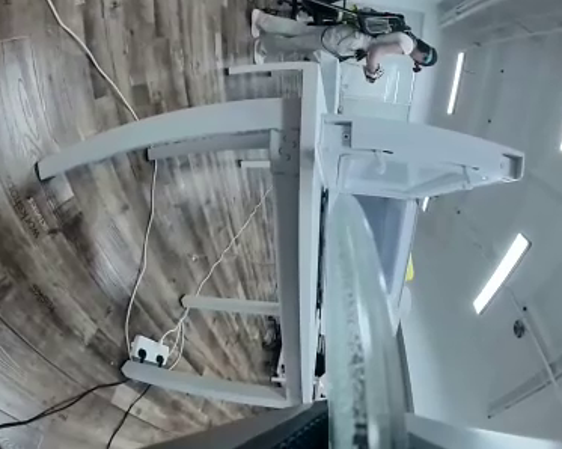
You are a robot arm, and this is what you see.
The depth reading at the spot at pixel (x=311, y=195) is 1.2 feet.
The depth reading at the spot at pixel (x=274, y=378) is 8.9 feet.
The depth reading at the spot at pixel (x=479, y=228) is 10.8 feet.
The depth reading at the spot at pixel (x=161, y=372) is 2.3 feet.
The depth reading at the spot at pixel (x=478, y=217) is 11.1 feet.
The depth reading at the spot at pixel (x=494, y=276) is 6.4 feet.
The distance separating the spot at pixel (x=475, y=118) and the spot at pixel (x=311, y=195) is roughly 19.6 feet.
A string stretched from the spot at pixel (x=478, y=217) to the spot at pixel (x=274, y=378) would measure 15.1 feet.
